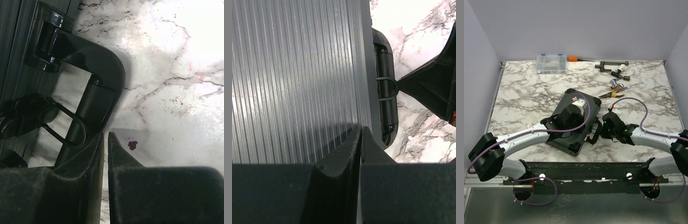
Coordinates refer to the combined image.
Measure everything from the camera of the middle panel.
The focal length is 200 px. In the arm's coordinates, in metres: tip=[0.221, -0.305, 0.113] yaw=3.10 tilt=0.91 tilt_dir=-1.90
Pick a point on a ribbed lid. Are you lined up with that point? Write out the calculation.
Ribbed lid: at (284, 58)
Going straight down, the gripper lands at: (362, 130)
Gap right in the picture ≈ -0.054 m
Gap up in the picture ≈ 0.051 m
Picture right, in the arm's axes = (cos(yaw), sin(yaw)) = (cos(3.10), sin(3.10)) = (-0.999, 0.042)
Picture up, in the arm's axes = (-sin(yaw), cos(yaw)) = (-0.042, -0.999)
Move = gap right · picture right + gap up · picture up = -0.054 · (-0.999, 0.042) + 0.051 · (-0.042, -0.999) = (0.052, -0.053) m
New position = tip + move = (0.221, -0.305) + (0.052, -0.053) = (0.273, -0.358) m
Distance to move = √(0.052² + (-0.053)²) = 0.074 m
Lined up (within 0.02 m)? 0.074 ≥ 0.02, so no
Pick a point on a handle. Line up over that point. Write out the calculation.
Handle: at (386, 83)
Going straight down, the gripper lands at: (362, 130)
Gap right in the picture ≈ 0.055 m
Gap up in the picture ≈ 0.045 m
Picture right, in the arm's axes = (cos(yaw), sin(yaw)) = (cos(3.10), sin(3.10)) = (-0.999, 0.042)
Picture up, in the arm's axes = (-sin(yaw), cos(yaw)) = (-0.042, -0.999)
Move = gap right · picture right + gap up · picture up = 0.055 · (-0.999, 0.042) + 0.045 · (-0.042, -0.999) = (-0.057, -0.043) m
New position = tip + move = (0.221, -0.305) + (-0.057, -0.043) = (0.164, -0.348) m
Distance to move = √((-0.057)² + (-0.043)²) = 0.071 m
Lined up before the move (within 0.02 m)? 0.071 ≥ 0.02, so no
